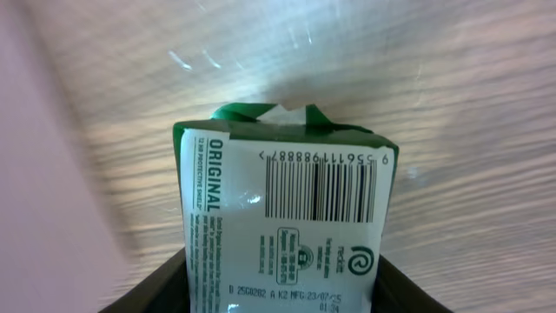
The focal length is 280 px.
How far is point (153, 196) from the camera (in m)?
0.177
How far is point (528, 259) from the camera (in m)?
0.165
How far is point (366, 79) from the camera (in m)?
0.149
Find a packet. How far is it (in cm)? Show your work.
Position in the image: (287, 173)
Edges: (182, 208), (387, 208)
Span in the image = 387 - 182 = 205 px
Actual span ≈ 5.1 cm
Depth = focal length · actual span / span in the image = 280 · 5.1 / 205 = 7.0 cm
